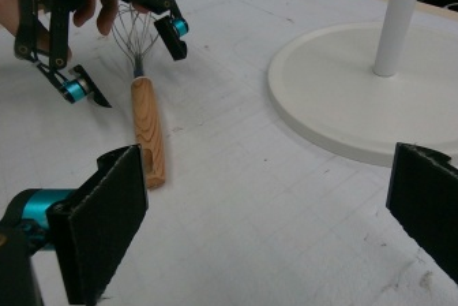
Input: Answer up or down. In the frame, which way is the whisk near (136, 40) from the handle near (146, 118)?
Output: Up.
Input: Is the handle over 3.1 cm across? Reply YES or NO.
Output: NO.
Input: Seen from the camera, does the handle have to move closer or farther to get over to the whisk?
Output: Farther.
